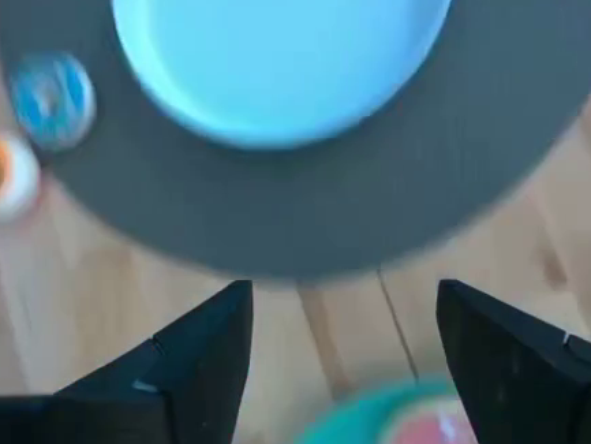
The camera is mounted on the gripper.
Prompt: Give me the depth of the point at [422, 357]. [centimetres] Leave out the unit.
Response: 22.3

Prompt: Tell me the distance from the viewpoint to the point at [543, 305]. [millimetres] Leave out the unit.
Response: 213

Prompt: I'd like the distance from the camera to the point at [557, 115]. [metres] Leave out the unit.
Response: 0.219

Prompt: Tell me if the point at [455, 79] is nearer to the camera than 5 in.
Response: No.

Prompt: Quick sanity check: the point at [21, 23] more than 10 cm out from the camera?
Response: Yes.

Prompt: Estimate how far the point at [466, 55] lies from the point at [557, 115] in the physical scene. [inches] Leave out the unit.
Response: 2.2

